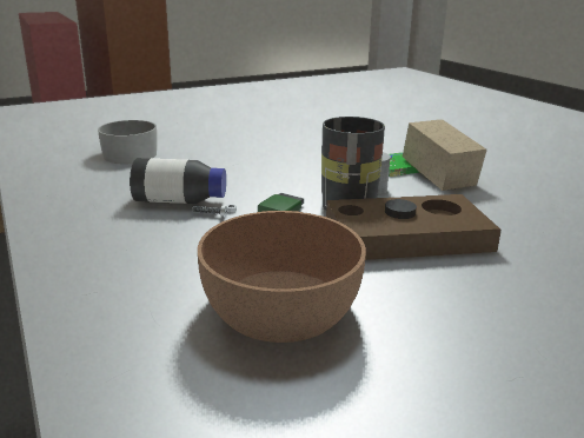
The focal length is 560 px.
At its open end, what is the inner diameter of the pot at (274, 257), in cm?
11.1
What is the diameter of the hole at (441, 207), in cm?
3.6
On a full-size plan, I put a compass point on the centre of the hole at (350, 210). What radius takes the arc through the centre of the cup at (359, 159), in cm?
6.0
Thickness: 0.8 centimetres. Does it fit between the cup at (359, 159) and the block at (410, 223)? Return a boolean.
False
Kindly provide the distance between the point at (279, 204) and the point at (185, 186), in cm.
9.4
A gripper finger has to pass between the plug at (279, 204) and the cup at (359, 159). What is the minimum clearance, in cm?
1.8
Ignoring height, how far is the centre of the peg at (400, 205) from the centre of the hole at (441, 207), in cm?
4.3
